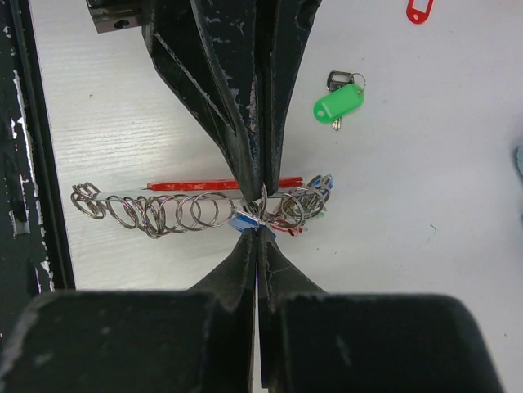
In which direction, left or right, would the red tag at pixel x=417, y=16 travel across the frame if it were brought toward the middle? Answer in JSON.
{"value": "left"}
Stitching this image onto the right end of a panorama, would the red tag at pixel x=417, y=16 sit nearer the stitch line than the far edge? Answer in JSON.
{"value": "no"}
